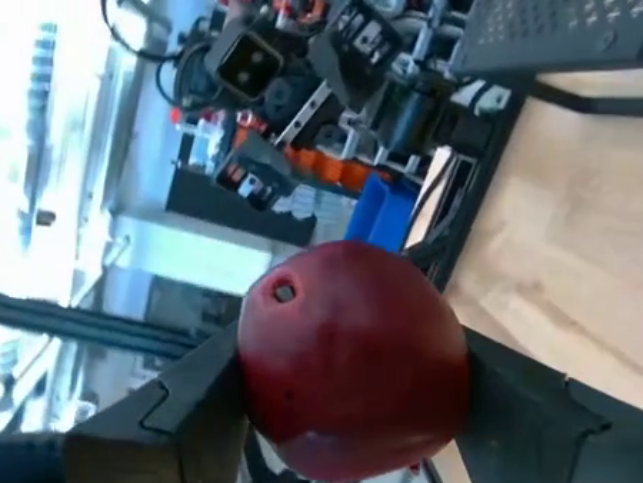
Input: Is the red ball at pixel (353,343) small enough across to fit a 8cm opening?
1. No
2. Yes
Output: 2
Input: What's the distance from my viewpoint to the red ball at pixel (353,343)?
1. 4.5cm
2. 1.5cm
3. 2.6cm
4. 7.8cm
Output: 4
